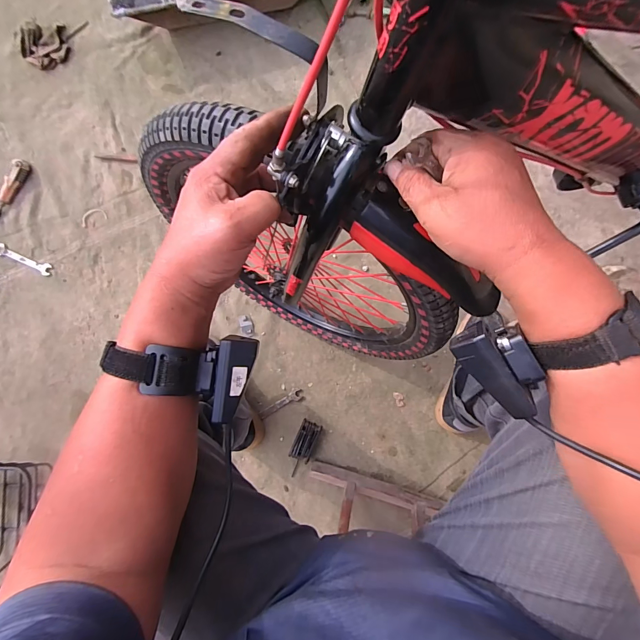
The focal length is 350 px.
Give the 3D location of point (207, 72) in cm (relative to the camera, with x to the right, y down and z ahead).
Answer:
(-26.9, -59.1, 81.7)

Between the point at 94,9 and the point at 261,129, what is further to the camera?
the point at 94,9

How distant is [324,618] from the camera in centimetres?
25.0

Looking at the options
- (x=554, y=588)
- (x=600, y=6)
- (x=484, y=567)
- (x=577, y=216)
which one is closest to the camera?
(x=600, y=6)

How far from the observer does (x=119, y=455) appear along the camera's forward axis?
236mm

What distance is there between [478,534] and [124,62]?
3.712ft

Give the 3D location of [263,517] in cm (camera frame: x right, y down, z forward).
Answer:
(-6.1, 20.9, 37.3)

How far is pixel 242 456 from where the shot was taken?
78.5 cm

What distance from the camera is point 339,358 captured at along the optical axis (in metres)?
0.776

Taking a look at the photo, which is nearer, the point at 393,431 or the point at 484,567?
the point at 484,567

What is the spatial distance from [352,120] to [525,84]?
11.3 cm

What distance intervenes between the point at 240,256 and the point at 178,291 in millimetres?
51

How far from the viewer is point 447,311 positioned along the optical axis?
394 mm

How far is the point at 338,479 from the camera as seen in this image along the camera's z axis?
0.733 m

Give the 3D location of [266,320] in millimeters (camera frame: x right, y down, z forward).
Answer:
(-121, 0, 786)

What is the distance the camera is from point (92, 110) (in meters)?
0.809

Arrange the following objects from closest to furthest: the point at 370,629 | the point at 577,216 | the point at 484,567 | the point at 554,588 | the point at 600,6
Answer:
1. the point at 600,6
2. the point at 370,629
3. the point at 554,588
4. the point at 484,567
5. the point at 577,216

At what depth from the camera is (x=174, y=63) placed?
2.678ft

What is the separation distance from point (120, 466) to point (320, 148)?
0.270 m

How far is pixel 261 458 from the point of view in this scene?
0.769 meters

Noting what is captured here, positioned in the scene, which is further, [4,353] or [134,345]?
[4,353]

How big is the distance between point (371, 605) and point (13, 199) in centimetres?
105.6

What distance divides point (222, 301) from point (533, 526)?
0.679m
